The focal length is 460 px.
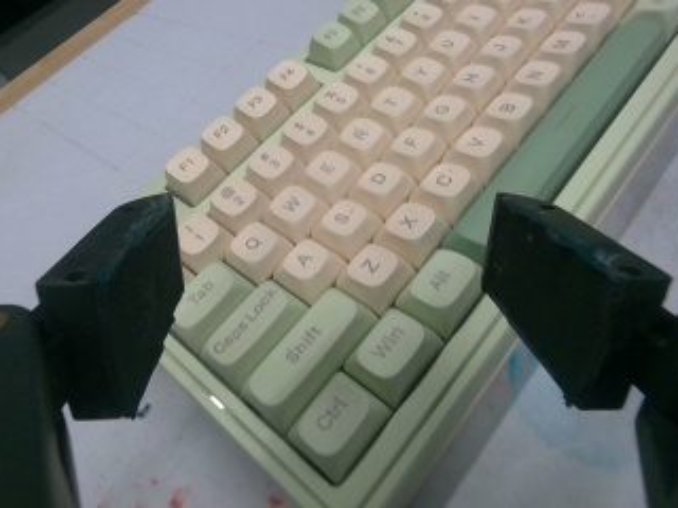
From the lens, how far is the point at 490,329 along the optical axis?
0.126 meters

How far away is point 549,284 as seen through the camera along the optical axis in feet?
0.287

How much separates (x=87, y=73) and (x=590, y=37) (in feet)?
1.030

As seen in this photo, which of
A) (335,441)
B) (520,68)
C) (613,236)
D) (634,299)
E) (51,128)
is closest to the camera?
(634,299)

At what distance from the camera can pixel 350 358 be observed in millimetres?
123

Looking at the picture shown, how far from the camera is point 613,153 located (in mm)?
149

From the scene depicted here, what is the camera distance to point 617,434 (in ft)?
0.406

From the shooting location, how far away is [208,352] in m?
0.129

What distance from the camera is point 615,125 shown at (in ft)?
0.506

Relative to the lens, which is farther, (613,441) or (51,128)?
(51,128)

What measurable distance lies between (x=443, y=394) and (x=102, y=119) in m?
0.264

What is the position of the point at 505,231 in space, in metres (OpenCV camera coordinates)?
(0.035, -0.005, 0.099)

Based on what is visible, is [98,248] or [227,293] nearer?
[98,248]

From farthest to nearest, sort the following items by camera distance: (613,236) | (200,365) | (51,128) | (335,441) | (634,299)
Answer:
(51,128), (613,236), (200,365), (335,441), (634,299)

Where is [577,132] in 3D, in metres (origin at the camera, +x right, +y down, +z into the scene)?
(0.075, -0.038, 0.148)

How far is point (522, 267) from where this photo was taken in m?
0.095

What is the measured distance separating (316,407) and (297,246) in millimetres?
51

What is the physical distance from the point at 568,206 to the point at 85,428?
17.8 centimetres

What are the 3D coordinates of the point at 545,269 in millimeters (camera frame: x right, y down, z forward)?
(39, 3, 88)

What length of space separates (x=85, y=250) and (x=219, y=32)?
275mm

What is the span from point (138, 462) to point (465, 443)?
0.104m

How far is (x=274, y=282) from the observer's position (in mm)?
145

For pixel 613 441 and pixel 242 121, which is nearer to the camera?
pixel 613 441
